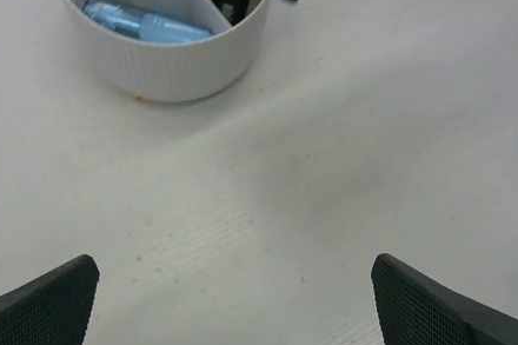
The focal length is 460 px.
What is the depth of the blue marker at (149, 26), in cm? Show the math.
Real span ≈ 7.2 cm
Edge pixels: (84, 7), (196, 41)
Apparent span = √((196 − 84)² + (41 − 7)²) = 117 px
Depth = focal length × real span / apparent span = 460 × 7.2 / 117 = 28.3 cm
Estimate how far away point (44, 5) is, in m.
0.39
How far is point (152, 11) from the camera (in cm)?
30.3
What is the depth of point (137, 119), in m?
0.37
